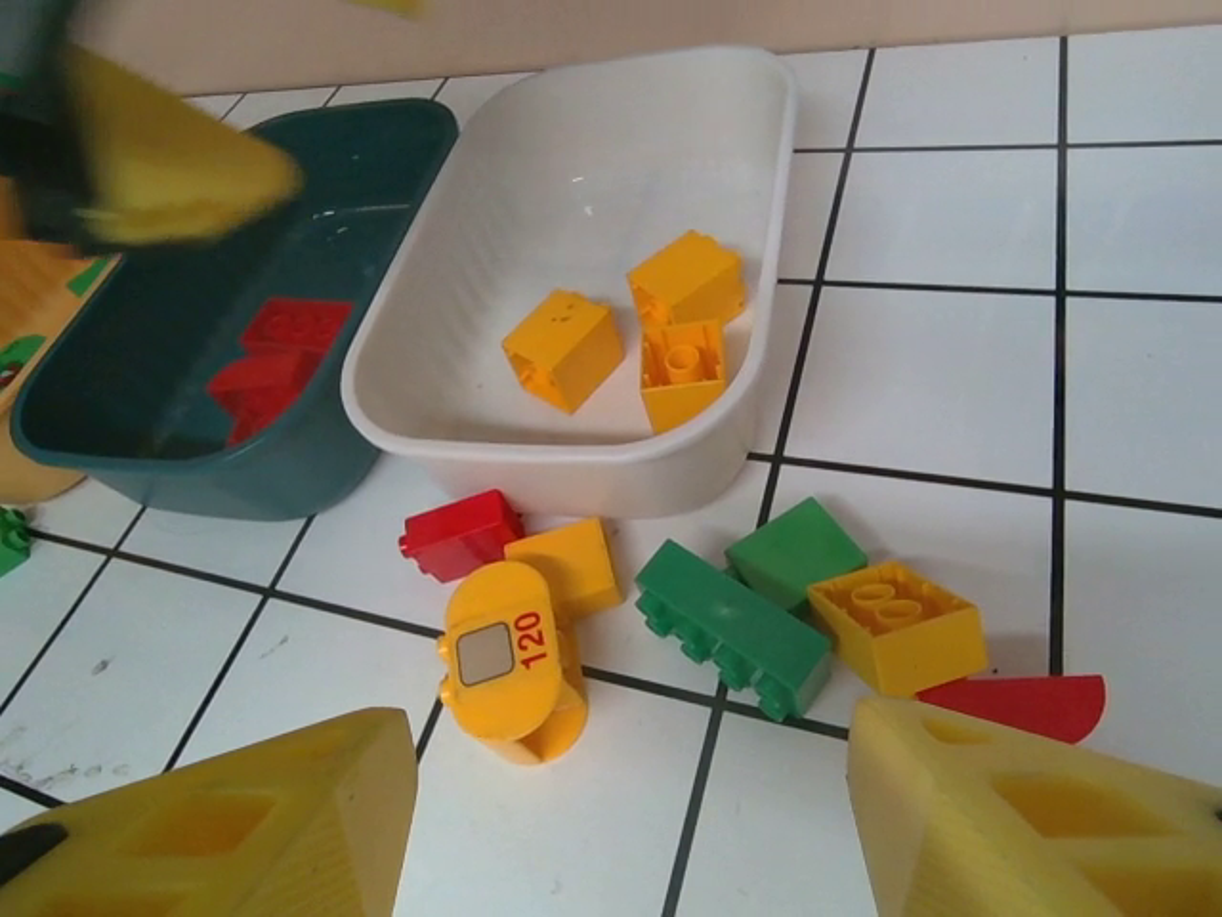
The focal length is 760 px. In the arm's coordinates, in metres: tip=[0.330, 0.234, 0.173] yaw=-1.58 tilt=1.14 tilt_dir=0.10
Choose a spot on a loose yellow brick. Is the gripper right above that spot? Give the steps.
Loose yellow brick: pixel (575, 558)
Where the gripper would land: below the picture
Error right in the picture ≈ -0.050 m
Error up in the picture ≈ 0.115 m
Picture right, in the arm's axes = (cos(yaw), sin(yaw)) = (cos(-1.58), sin(-1.58)) = (-0.009, -1.000)
Picture up, in the arm's axes = (-sin(yaw), cos(yaw)) = (1.000, -0.009)
Move = error right * picture right + error up * picture up = -0.050 * (-0.009, -1.000) + 0.115 * (1.000, -0.009) = (0.115, 0.049) m
Target = tip + move = (0.330, 0.234) + (0.115, 0.049) = (0.445, 0.283) m
Length of the move = sqrt(0.115^2 + 0.049^2) = 0.125 m
Lined up (within 0.02 m)? 0.125 >= 0.02, so no
